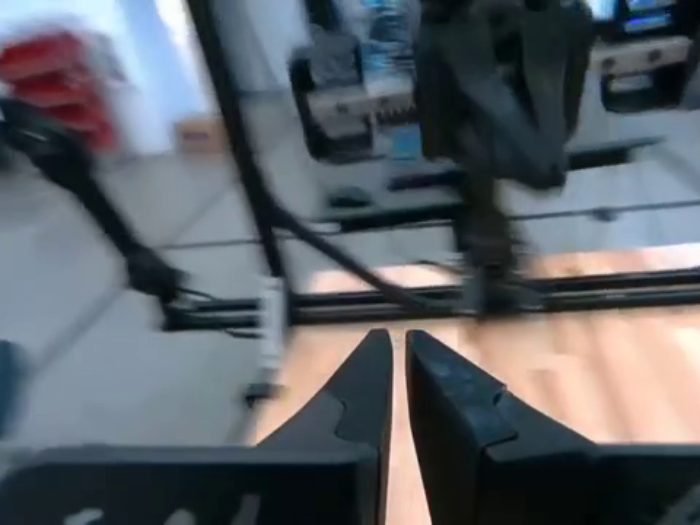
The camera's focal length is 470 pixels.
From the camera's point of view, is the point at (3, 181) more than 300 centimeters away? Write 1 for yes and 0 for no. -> 1
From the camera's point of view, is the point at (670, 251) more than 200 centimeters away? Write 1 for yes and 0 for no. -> 0
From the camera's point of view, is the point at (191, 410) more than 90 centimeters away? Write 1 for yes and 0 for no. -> 1
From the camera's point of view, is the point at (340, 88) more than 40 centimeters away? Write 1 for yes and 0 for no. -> 0
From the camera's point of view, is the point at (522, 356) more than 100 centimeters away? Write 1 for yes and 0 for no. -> 0
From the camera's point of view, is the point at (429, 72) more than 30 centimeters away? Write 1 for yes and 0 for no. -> 0
